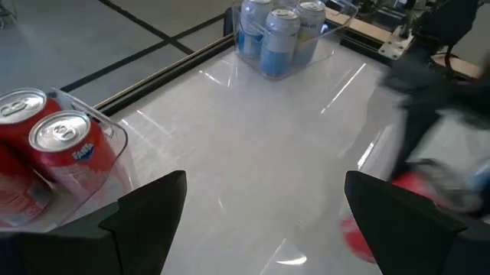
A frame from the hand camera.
Euclidean distance, fingertips → the red can at pixel (26,105)? approximately 30.1 centimeters
